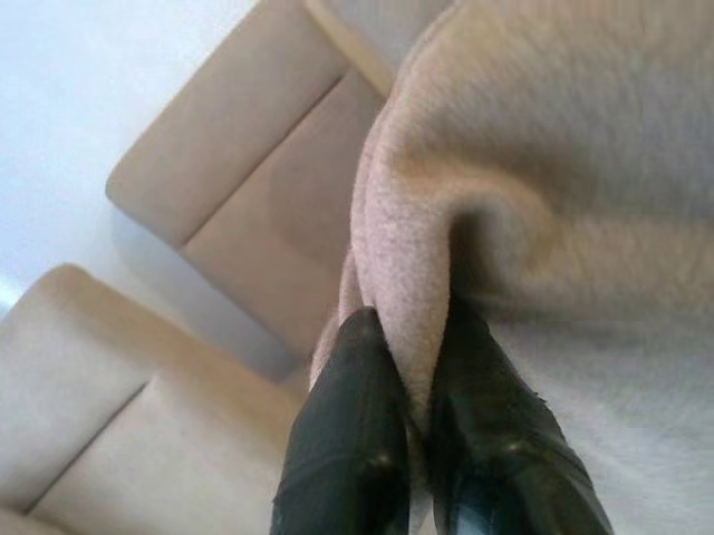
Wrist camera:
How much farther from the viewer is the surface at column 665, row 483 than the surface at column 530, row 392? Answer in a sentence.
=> Along the optical axis, the surface at column 665, row 483 is offset behind the surface at column 530, row 392 by 3.3 cm.
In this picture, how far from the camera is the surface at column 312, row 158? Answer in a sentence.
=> From the lens, the surface at column 312, row 158 is about 93.7 cm away.
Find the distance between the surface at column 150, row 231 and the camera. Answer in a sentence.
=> The estimated depth of the surface at column 150, row 231 from the camera is 95.4 cm.
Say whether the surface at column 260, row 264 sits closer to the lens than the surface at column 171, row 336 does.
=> nope
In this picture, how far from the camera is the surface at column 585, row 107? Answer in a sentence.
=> Looking through the camera, the surface at column 585, row 107 is about 6.3 cm away.
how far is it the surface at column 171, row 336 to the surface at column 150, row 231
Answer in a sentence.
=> Going straight from the surface at column 171, row 336 to the surface at column 150, row 231 covers 27.4 cm.
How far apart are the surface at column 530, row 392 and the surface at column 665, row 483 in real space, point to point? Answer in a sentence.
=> The distance of the surface at column 530, row 392 from the surface at column 665, row 483 is about 5.9 cm.
